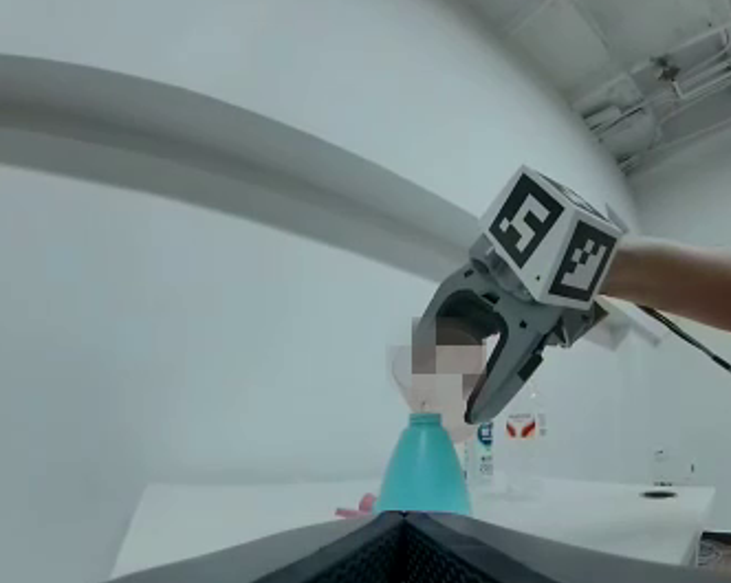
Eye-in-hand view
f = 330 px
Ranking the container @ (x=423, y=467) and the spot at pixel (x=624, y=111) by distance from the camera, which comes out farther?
the spot at pixel (x=624, y=111)

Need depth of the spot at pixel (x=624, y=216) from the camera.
2.14 m

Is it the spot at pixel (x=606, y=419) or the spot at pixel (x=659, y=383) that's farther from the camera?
the spot at pixel (x=659, y=383)

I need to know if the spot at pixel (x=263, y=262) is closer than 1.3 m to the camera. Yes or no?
yes

